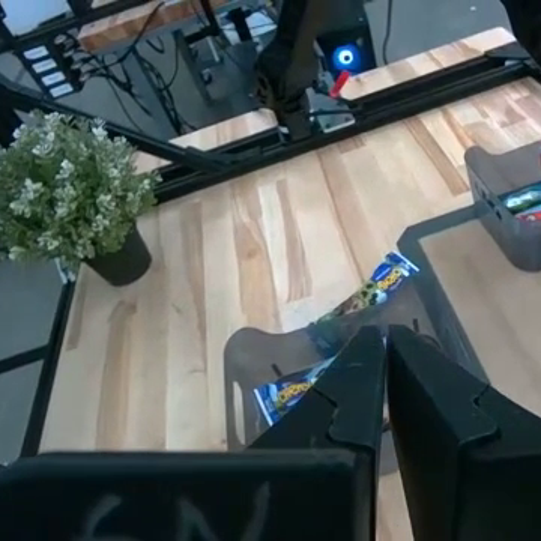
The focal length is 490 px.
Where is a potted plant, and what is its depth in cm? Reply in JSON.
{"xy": [63, 194], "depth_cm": 49.0}
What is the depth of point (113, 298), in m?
0.63
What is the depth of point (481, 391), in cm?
7.4
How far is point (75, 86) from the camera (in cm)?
165.4
